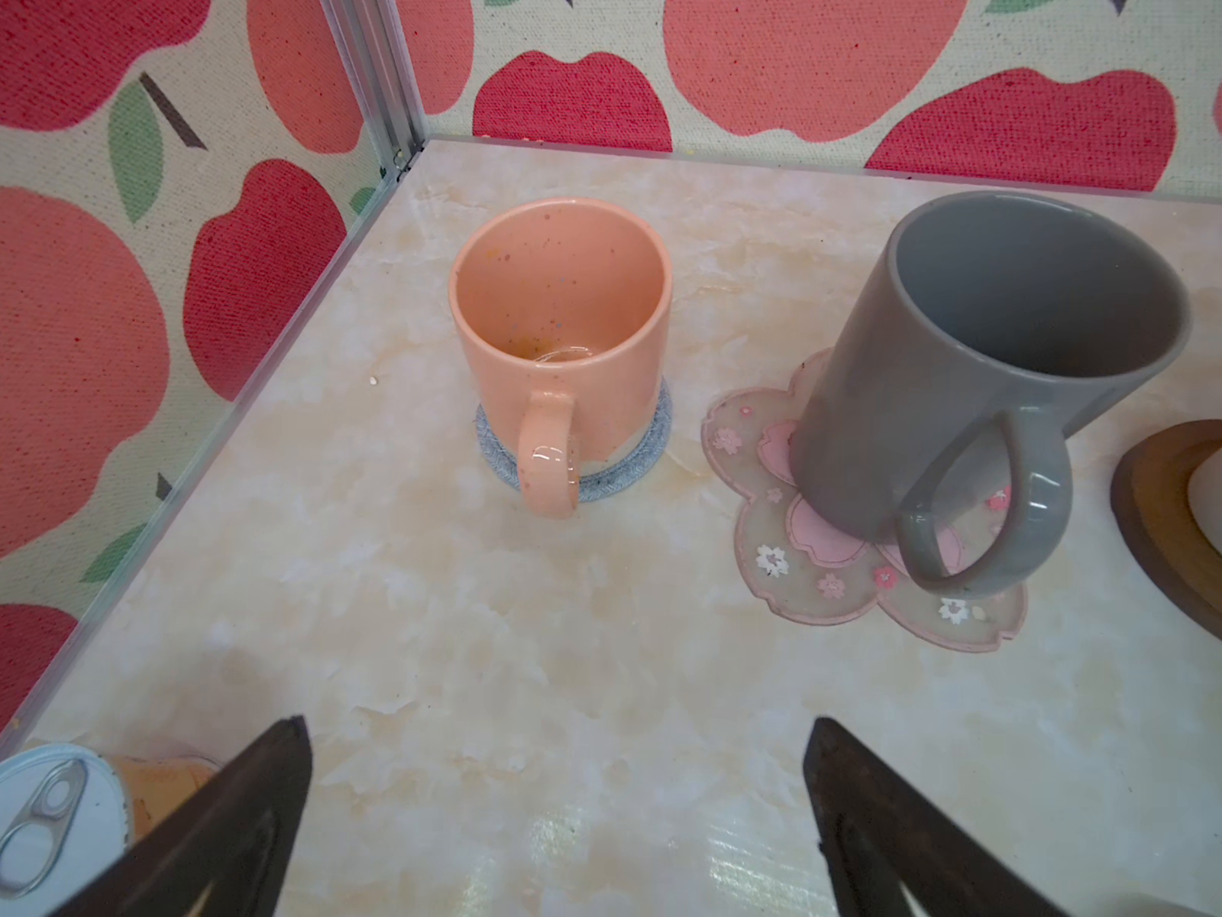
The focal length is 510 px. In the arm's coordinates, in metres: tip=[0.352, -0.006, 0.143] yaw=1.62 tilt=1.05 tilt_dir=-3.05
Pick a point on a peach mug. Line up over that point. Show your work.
Peach mug: at (563, 272)
Going straight down, the gripper lands at: (580, 774)
Error right in the image ≈ 0.001 m
Error up in the image ≈ 0.193 m
Image right, in the arm's axes = (cos(yaw), sin(yaw)) = (cos(1.62), sin(1.62)) = (-0.049, 0.999)
Image up, in the arm's axes = (-sin(yaw), cos(yaw)) = (-0.999, -0.049)
Move = error right × image right + error up × image up = 0.001 × (-0.049, 0.999) + 0.193 × (-0.999, -0.049) = (-0.193, -0.008) m
Target = tip + move = (0.352, -0.006) + (-0.193, -0.008) = (0.159, -0.014) m
Length of the move = √((-0.193)² + (-0.008)²) = 0.193 m
Already lined up (within 0.02 m)? 0.193 ≥ 0.02, so no
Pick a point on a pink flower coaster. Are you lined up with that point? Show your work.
Pink flower coaster: at (822, 578)
Going straight down, the gripper lands at: (580, 774)
Error right in the image ≈ 0.112 m
Error up in the image ≈ 0.070 m
Image right, in the arm's axes = (cos(yaw), sin(yaw)) = (cos(1.62), sin(1.62)) = (-0.049, 0.999)
Image up, in the arm's axes = (-sin(yaw), cos(yaw)) = (-0.999, -0.049)
Move = error right × image right + error up × image up = 0.112 × (-0.049, 0.999) + 0.070 × (-0.999, -0.049) = (-0.075, 0.108) m
Target = tip + move = (0.352, -0.006) + (-0.075, 0.108) = (0.277, 0.102) m
Length of the move = √((-0.075)² + 0.108²) = 0.131 m
Lined up (within 0.02 m)? 0.131 ≥ 0.02, so no
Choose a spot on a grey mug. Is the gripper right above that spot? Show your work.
Grey mug: at (1016, 316)
Going straight down, the gripper lands at: (580, 774)
Error right in the image ≈ 0.176 m
Error up in the image ≈ 0.137 m
Image right, in the arm's axes = (cos(yaw), sin(yaw)) = (cos(1.62), sin(1.62)) = (-0.049, 0.999)
Image up, in the arm's axes = (-sin(yaw), cos(yaw)) = (-0.999, -0.049)
Move = error right × image right + error up × image up = 0.176 × (-0.049, 0.999) + 0.137 × (-0.999, -0.049) = (-0.145, 0.169) m
Target = tip + move = (0.352, -0.006) + (-0.145, 0.169) = (0.207, 0.163) m
Length of the move = √((-0.145)² + 0.169²) = 0.223 m
Lined up (within 0.02 m)? 0.223 ≥ 0.02, so no
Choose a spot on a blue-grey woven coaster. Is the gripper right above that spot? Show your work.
Blue-grey woven coaster: at (614, 479)
Going straight down, the gripper lands at: (580, 774)
Error right in the image ≈ 0.021 m
Error up in the image ≈ 0.120 m
Image right, in the arm's axes = (cos(yaw), sin(yaw)) = (cos(1.62), sin(1.62)) = (-0.049, 0.999)
Image up, in the arm's axes = (-sin(yaw), cos(yaw)) = (-0.999, -0.049)
Move = error right × image right + error up × image up = 0.021 × (-0.049, 0.999) + 0.120 × (-0.999, -0.049) = (-0.121, 0.015) m
Target = tip + move = (0.352, -0.006) + (-0.121, 0.015) = (0.231, 0.009) m
Length of the move = √((-0.121)² + 0.015²) = 0.122 m
Lined up (within 0.02 m)? 0.122 ≥ 0.02, so no
